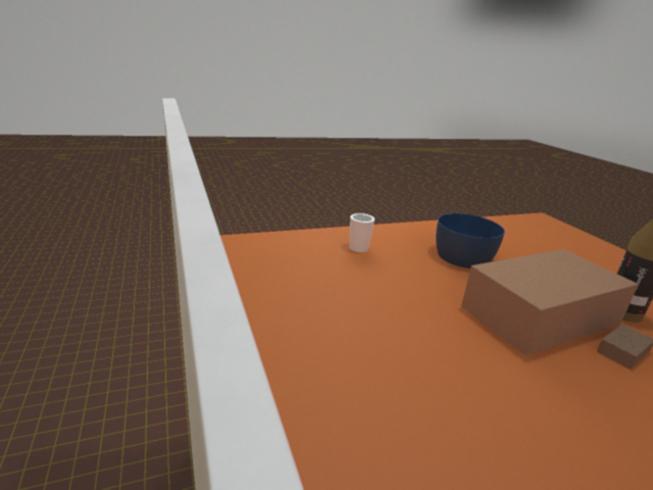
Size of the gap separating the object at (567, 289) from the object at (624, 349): 0.017 m
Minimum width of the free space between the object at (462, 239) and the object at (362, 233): 0.124 m
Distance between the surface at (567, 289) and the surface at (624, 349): 0.101 m
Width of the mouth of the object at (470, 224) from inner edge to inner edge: 0.122 m
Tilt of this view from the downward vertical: 65°
